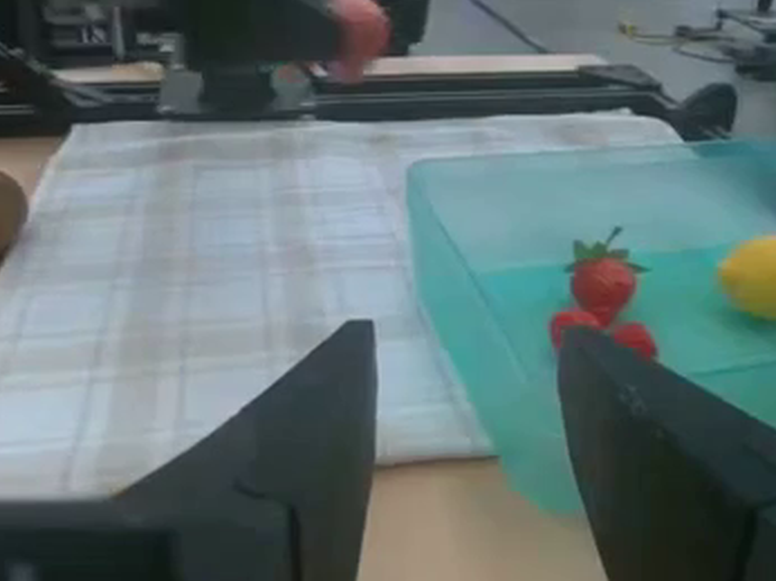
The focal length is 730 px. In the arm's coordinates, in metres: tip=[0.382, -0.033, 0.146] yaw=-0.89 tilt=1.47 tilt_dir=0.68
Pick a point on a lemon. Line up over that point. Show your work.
Lemon: pixel (774, 279)
Spot straight below the gripper: below the image
Offset right in the image ≈ 0.183 m
Offset up in the image ≈ 0.230 m
Image right, in the arm's axes = (cos(yaw), sin(yaw)) = (cos(-0.89), sin(-0.89)) = (0.629, -0.777)
Image up, in the arm's axes = (-sin(yaw), cos(yaw)) = (0.777, 0.629)
Move = offset right * image right + offset up * image up = 0.183 * (0.629, -0.777) + 0.230 * (0.777, 0.629) = (0.294, 0.002) m
Goal = tip + move = (0.382, -0.033) + (0.294, 0.002) = (0.676, -0.031) m
Distance to move = sqrt(0.294^2 + 0.002^2) = 0.294 m
Lined up before the move (within 0.02 m)? 0.294 >= 0.02, so no
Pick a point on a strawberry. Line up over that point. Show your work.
Strawberry: pixel (606, 274)
Spot straight below the gripper: below the image
Offset right in the image ≈ 0.098 m
Offset up in the image ≈ 0.236 m
Image right, in the arm's axes = (cos(yaw), sin(yaw)) = (cos(-0.89), sin(-0.89)) = (0.629, -0.777)
Image up, in the arm's axes = (-sin(yaw), cos(yaw)) = (0.777, 0.629)
Move = offset right * image right + offset up * image up = 0.098 * (0.629, -0.777) + 0.236 * (0.777, 0.629) = (0.245, 0.072) m
Goal = tip + move = (0.382, -0.033) + (0.245, 0.072) = (0.627, 0.039) m
Distance to move = sqrt(0.245^2 + 0.072^2) = 0.255 m
Lined up before the move (within 0.02 m)? 0.255 >= 0.02, so no
